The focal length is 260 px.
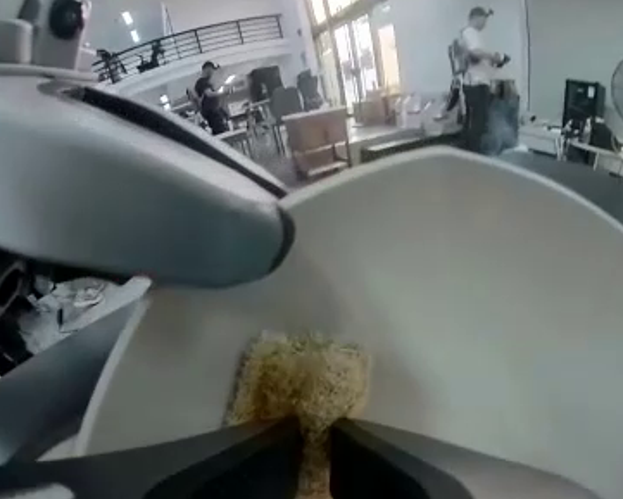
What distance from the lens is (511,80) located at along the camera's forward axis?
2.544 meters

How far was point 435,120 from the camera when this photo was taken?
3.353 m

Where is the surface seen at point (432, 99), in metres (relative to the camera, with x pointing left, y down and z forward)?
(-1.681, -2.183, 3.336)

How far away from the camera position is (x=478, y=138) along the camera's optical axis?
9.114 feet

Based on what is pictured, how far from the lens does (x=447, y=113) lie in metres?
3.284

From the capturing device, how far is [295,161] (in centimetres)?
295.5

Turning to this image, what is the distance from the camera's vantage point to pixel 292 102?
118.07 inches

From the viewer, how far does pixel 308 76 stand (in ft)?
12.664

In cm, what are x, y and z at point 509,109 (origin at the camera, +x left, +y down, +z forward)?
(-240.1, -181.2, 261.4)

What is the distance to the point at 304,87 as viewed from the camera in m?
3.895
